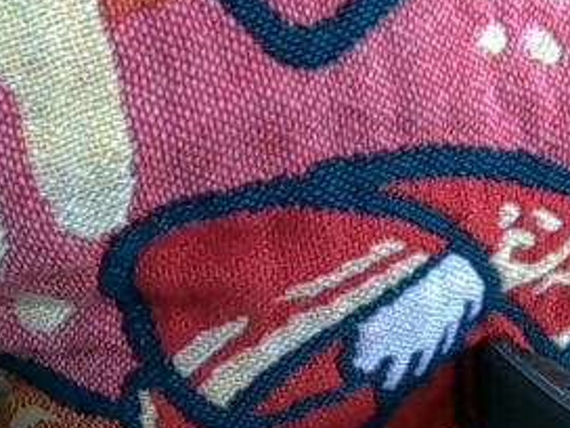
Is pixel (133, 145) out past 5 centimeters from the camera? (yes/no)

Yes.

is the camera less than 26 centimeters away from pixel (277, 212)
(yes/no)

Yes.

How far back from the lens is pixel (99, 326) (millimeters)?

119 millimeters.

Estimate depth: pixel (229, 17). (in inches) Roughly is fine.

4 inches.

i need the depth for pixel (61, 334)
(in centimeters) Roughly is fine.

12 centimeters.

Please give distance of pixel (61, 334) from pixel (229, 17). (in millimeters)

52 millimeters.

